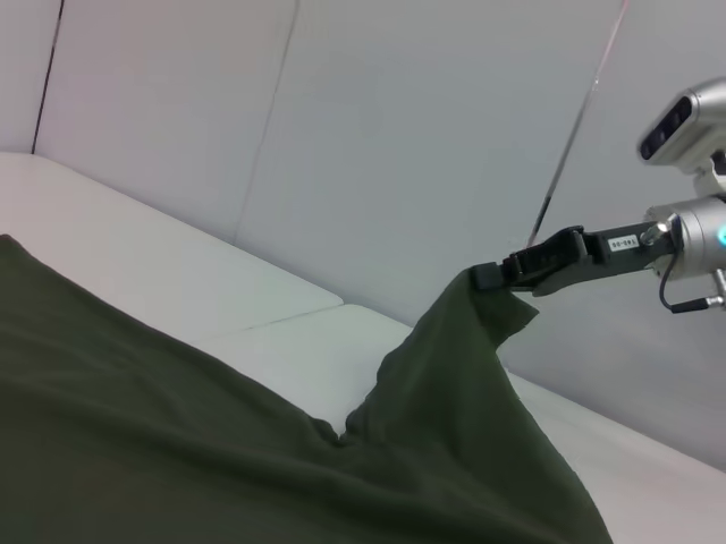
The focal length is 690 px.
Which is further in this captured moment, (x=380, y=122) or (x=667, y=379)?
(x=380, y=122)

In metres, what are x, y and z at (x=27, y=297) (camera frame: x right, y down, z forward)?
(-0.266, 0.017, 0.567)

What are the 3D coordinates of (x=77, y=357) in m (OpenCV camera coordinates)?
(-0.197, 0.058, 0.496)

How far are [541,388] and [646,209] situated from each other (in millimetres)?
221

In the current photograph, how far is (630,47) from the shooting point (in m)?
0.719

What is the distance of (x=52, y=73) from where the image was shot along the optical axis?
105.0 centimetres

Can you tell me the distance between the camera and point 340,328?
750mm

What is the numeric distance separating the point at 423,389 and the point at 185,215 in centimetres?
57.9

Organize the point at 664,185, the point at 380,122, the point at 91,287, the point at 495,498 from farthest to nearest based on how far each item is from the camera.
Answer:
the point at 380,122
the point at 664,185
the point at 91,287
the point at 495,498

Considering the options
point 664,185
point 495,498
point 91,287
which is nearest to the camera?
point 495,498

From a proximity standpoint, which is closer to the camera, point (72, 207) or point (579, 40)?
point (579, 40)

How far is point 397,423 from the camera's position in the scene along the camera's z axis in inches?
19.44

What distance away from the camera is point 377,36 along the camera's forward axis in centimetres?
83.4

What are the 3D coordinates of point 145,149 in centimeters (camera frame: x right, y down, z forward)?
(-29.9, -18.2, 99.3)

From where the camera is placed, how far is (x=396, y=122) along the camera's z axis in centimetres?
83.2

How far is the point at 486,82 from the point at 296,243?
0.309 m

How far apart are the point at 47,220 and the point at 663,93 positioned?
67.4 cm

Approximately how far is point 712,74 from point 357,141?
0.389m

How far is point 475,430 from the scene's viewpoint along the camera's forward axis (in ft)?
1.567

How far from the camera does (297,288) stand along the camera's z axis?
83.8cm

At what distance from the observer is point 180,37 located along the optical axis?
951 mm

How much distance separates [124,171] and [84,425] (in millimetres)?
671

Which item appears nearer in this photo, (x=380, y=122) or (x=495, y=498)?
(x=495, y=498)
